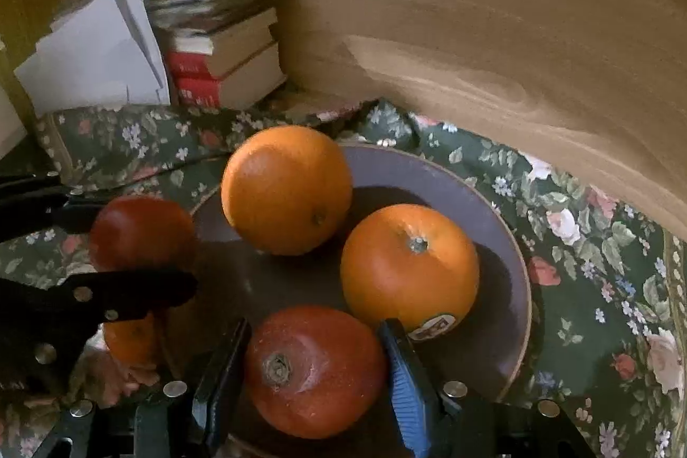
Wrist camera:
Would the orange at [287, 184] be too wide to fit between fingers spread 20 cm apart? no
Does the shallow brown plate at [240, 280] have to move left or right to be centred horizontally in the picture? right
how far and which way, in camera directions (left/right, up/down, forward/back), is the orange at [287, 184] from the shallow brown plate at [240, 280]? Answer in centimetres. right by 2.8 cm, up by 4.5 cm, back by 3.6 cm
